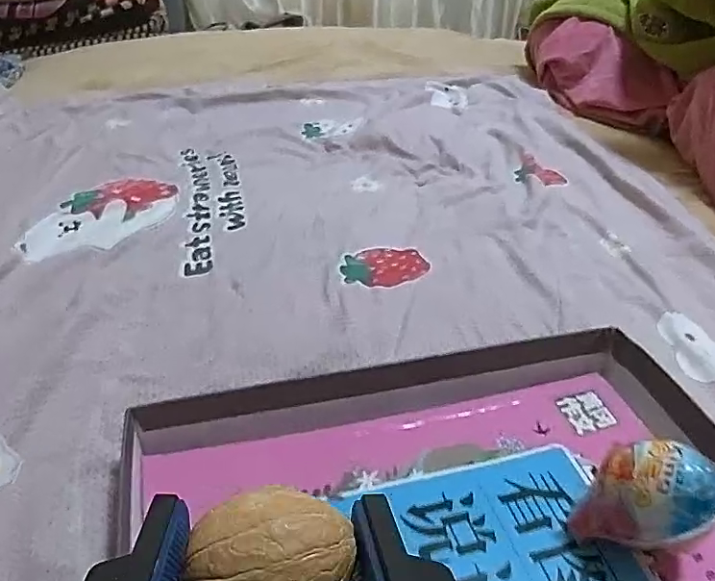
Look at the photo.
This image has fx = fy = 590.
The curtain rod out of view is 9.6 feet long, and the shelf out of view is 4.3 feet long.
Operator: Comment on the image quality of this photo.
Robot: The photo is somewhat soft and grainy, though the main objects are still easy to make out.
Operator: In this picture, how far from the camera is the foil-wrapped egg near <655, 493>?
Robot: ~8.8 in.
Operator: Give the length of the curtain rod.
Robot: The curtain rod is 9.6 feet long.
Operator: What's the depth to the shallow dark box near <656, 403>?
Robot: ~12.8 in.
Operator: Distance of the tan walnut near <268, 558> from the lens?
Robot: ~3.6 in.
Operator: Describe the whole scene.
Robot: A strawberry-print blanket is spread over a pale yellow surface, with pink and green fabric bundled at the upper right. In the foreground, a walnut sits between two dark gripper fingers at a shallow dark-rimmed box, which holds a blue card with Chinese characters and a colourful wrapped item.
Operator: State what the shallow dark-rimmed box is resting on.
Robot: The box is resting on the printed blanket.
